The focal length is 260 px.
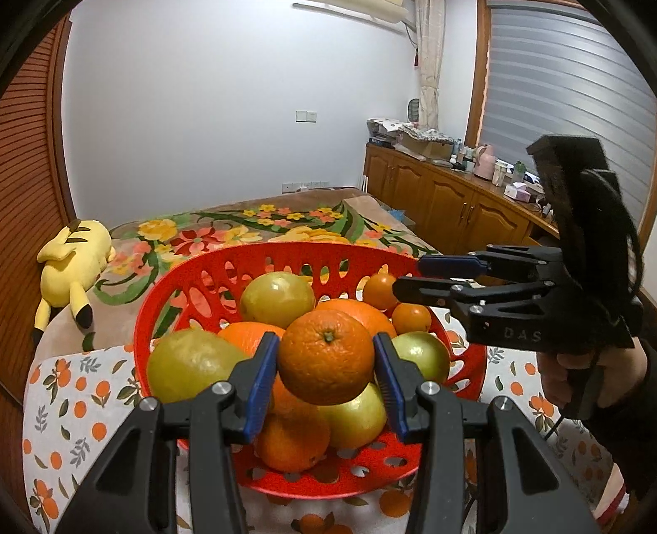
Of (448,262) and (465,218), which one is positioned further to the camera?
(465,218)

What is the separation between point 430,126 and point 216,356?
2.203 metres

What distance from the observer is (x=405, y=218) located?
72.32 inches

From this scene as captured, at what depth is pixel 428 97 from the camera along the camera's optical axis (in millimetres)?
1633

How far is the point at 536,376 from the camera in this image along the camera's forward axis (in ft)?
0.763

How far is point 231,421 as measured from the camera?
63 millimetres

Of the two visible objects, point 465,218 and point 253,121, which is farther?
point 253,121

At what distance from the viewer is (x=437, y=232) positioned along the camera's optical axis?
162.7 centimetres

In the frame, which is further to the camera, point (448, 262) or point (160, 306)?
point (448, 262)

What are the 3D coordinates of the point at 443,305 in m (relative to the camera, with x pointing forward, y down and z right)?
(0.146, 0.023, 0.071)

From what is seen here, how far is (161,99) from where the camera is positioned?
1207 mm

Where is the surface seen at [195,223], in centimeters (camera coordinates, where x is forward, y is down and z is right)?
(104.7, -19.8, -60.4)

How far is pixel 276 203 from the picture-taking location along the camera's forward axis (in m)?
1.287

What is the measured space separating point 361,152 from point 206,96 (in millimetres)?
1411

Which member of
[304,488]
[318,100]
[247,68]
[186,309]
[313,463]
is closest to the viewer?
[304,488]

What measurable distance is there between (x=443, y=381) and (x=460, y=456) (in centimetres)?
11.4

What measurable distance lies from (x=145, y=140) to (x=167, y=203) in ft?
1.775

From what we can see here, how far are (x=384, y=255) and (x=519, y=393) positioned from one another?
0.787 ft

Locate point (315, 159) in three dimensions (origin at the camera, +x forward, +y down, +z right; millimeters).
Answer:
(2025, -905, -110)

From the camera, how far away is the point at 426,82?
1.580 metres

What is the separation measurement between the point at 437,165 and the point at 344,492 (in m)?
1.806

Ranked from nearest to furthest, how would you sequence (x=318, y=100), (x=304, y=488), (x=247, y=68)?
(x=304, y=488)
(x=247, y=68)
(x=318, y=100)

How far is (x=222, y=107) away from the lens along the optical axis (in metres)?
1.465
